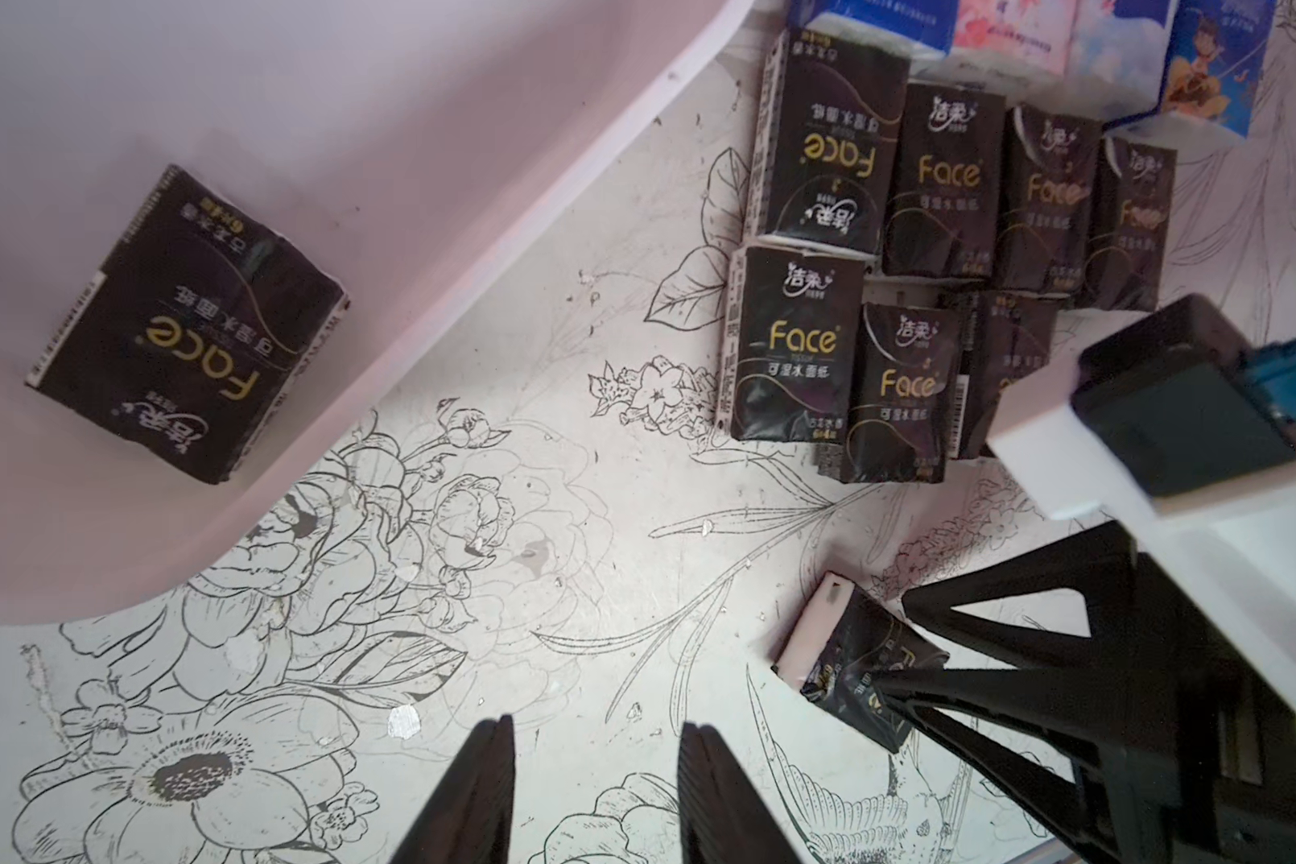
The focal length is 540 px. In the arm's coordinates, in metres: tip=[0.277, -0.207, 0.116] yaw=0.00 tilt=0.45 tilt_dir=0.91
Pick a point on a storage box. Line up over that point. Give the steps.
Storage box: pixel (63, 75)
Spot straight below the gripper: (517, 561)
Gap right in the picture ≈ -0.117 m
Gap up in the picture ≈ 0.137 m
Picture right, in the arm's axes = (cos(yaw), sin(yaw)) = (cos(0.00), sin(0.00)) = (1.000, 0.000)
Picture up, in the arm's axes = (-sin(yaw), cos(yaw)) = (0.000, 1.000)
Move = gap right · picture right + gap up · picture up = -0.117 · (1.000, 0.000) + 0.137 · (0.000, 1.000) = (-0.117, 0.137) m
Target = tip + move = (0.277, -0.207) + (-0.117, 0.137) = (0.160, -0.070) m
Length of the move = √((-0.117)² + 0.137²) = 0.180 m
Lined up before the move (within 0.02 m)? 0.180 ≥ 0.02, so no
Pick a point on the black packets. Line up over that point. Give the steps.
Black packets: pixel (933, 192)
Spot straight below the gripper: (517, 561)
Gap right in the picture ≈ 0.147 m
Gap up in the picture ≈ 0.123 m
Picture right, in the arm's axes = (cos(yaw), sin(yaw)) = (cos(0.00), sin(0.00)) = (1.000, 0.000)
Picture up, in the arm's axes = (-sin(yaw), cos(yaw)) = (0.000, 1.000)
Move = gap right · picture right + gap up · picture up = 0.147 · (1.000, 0.000) + 0.123 · (0.000, 1.000) = (0.147, 0.123) m
Target = tip + move = (0.277, -0.207) + (0.147, 0.123) = (0.424, -0.084) m
Length of the move = √(0.147² + 0.123²) = 0.192 m
Lined up before the move (within 0.02 m)? 0.192 ≥ 0.02, so no
